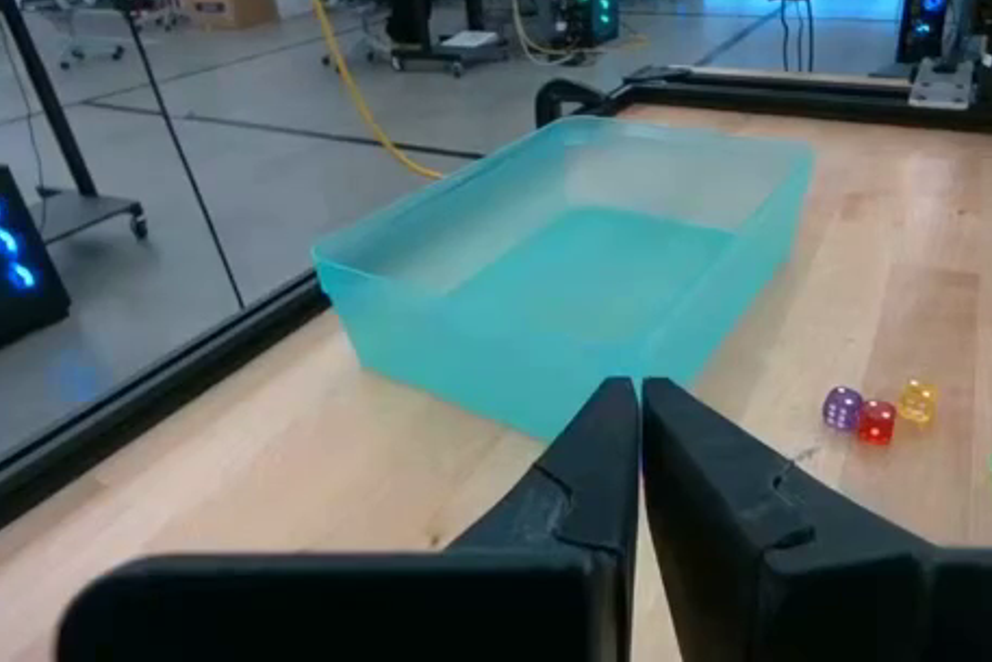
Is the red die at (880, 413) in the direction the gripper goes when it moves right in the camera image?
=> Yes
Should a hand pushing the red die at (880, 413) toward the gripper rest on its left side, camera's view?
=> No
